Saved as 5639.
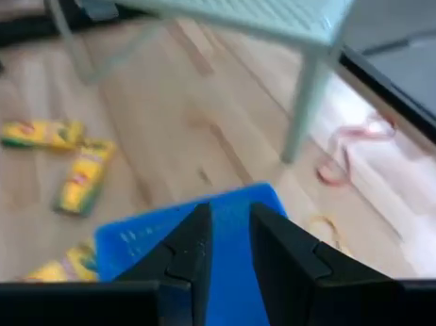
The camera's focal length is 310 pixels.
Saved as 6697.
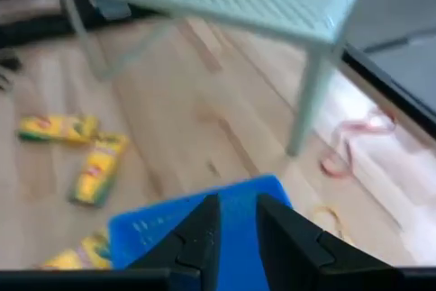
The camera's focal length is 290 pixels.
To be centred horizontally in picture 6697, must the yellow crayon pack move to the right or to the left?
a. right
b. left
a.
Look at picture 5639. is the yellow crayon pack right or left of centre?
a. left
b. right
a.
